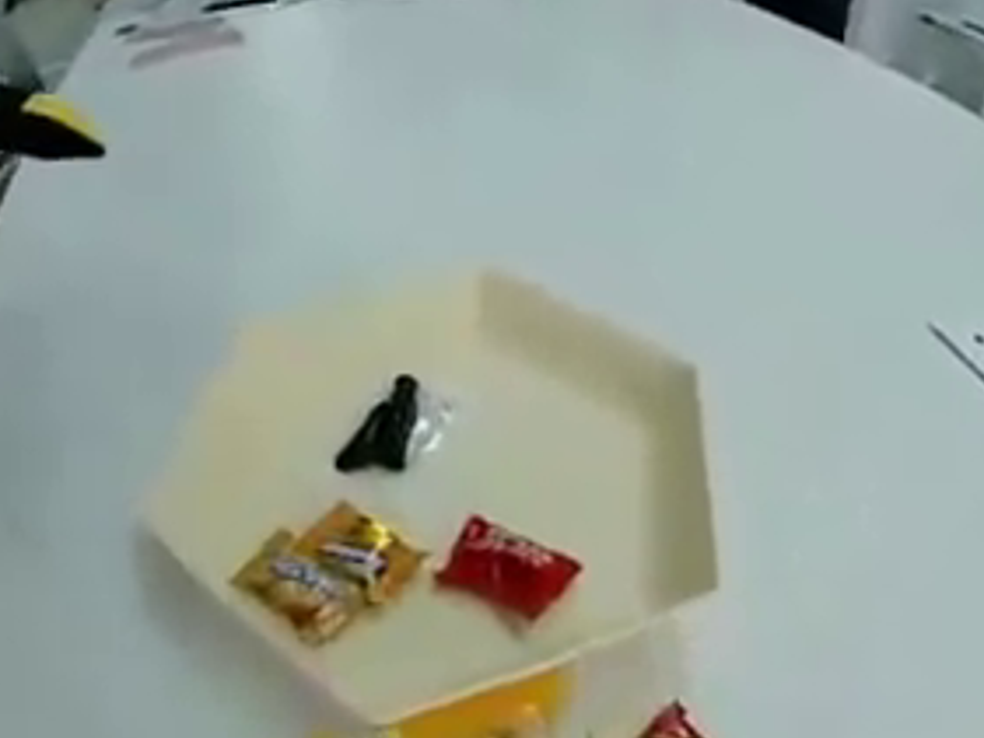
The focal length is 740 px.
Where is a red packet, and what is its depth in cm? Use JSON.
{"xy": [509, 568], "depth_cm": 24.8}
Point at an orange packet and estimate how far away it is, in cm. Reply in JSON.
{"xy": [334, 557], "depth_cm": 25.0}
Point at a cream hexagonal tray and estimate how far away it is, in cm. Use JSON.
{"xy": [621, 424], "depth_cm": 31.5}
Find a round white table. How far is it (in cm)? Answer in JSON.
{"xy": [964, 187], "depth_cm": 61.2}
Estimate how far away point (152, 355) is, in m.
0.347
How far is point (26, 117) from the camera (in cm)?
28.1
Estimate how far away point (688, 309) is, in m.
0.400
